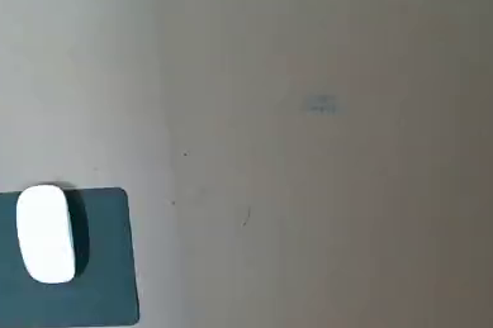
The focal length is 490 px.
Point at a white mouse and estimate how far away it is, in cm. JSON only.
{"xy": [42, 212], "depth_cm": 55.0}
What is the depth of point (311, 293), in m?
0.57
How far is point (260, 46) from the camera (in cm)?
52.9
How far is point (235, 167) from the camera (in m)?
0.55
